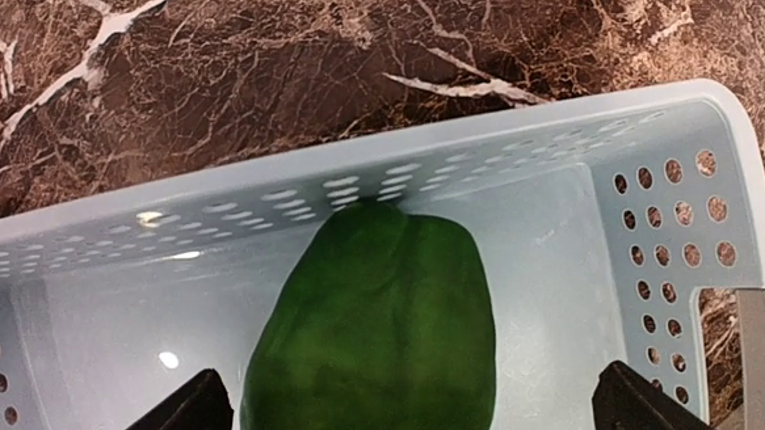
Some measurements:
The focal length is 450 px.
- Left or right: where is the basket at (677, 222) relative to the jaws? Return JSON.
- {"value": "right"}
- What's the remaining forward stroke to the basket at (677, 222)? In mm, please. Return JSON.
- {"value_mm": 51}
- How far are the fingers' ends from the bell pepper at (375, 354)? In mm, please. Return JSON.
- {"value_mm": 14}
